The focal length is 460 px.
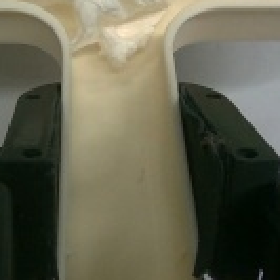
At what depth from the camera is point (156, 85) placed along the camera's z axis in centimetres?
10.1

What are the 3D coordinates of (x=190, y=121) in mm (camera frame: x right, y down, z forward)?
(9, -4, 90)

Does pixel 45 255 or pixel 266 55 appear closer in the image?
pixel 45 255

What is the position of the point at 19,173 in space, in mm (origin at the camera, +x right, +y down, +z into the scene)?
(-19, 5, 72)

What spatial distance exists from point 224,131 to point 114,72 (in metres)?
0.034

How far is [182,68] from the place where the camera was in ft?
0.663

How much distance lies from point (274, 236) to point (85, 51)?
0.202 ft

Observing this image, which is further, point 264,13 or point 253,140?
point 264,13

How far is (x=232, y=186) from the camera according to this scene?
0.249ft

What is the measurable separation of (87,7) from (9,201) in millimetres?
59

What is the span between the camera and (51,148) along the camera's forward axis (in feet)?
0.253

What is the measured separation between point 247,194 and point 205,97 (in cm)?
2.6

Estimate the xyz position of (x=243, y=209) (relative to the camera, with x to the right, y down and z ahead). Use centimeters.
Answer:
(1.6, 1.1, 7.7)

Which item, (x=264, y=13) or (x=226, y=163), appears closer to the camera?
(x=226, y=163)

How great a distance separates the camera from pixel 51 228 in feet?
0.245

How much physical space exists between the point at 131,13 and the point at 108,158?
0.129 feet

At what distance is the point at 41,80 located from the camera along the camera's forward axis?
0.189 meters

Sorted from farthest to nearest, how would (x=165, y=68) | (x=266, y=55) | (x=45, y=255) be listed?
1. (x=266, y=55)
2. (x=165, y=68)
3. (x=45, y=255)

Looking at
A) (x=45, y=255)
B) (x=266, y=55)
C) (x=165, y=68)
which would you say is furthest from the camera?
(x=266, y=55)

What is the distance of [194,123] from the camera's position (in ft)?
0.289

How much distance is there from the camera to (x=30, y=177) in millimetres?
72

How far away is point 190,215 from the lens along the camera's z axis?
87 millimetres

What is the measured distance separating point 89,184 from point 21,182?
24 mm
